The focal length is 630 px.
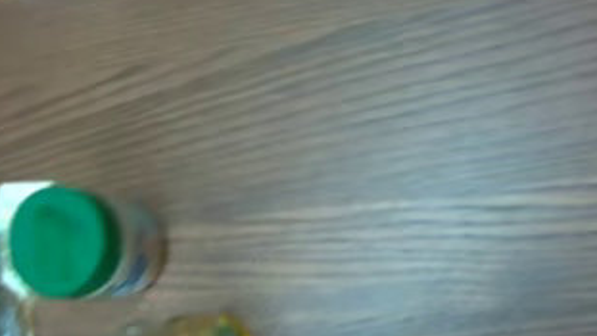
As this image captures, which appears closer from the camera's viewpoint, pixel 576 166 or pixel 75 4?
pixel 576 166

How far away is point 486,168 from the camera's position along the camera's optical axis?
0.386 metres

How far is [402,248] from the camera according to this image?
1.273 feet

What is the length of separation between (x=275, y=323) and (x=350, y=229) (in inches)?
3.07

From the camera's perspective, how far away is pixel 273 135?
0.422m

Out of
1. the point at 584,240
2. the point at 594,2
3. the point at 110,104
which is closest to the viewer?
the point at 584,240

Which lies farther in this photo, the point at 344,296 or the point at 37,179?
the point at 37,179

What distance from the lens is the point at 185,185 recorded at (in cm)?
43.1

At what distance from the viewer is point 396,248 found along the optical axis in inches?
15.31

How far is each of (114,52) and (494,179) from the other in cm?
28.3

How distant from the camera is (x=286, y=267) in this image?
40.3cm

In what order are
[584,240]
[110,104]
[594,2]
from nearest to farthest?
[584,240], [594,2], [110,104]

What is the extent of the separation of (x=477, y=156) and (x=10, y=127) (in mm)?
342

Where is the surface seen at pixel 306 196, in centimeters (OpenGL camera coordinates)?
(0.5, -1.9, -40.9)

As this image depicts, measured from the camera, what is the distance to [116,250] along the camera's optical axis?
357 mm

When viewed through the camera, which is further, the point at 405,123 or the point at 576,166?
the point at 405,123

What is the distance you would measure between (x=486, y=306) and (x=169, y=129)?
24.2 cm

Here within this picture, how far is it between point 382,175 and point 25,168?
0.267m

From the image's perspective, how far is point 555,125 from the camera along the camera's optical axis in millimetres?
381

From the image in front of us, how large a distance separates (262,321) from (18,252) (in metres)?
0.156

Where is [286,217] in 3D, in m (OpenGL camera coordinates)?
(-0.008, -0.033, -0.409)

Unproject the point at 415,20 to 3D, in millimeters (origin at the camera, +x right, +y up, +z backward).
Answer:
(75, 94, -414)

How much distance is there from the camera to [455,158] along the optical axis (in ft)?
1.283
